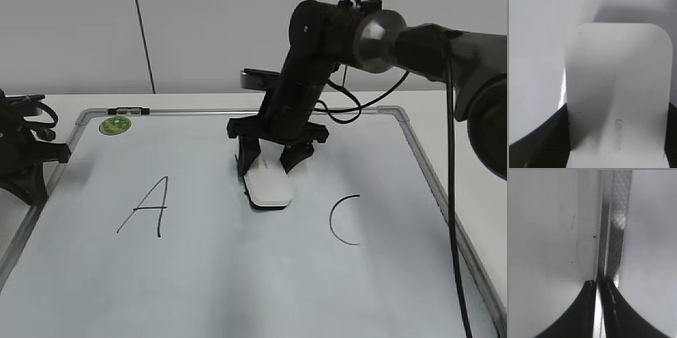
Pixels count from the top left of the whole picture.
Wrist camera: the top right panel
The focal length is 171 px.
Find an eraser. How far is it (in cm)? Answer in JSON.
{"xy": [618, 91], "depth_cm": 9.6}
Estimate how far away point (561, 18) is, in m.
0.14
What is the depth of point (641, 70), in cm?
9.3
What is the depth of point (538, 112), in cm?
17.6
